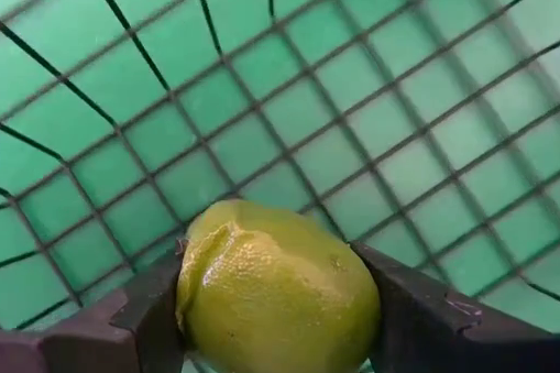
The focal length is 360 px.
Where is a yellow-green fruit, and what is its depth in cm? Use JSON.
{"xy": [278, 308], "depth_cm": 7.6}
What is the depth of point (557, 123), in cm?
15.2
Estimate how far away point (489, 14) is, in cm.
15.4
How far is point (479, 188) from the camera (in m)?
0.15
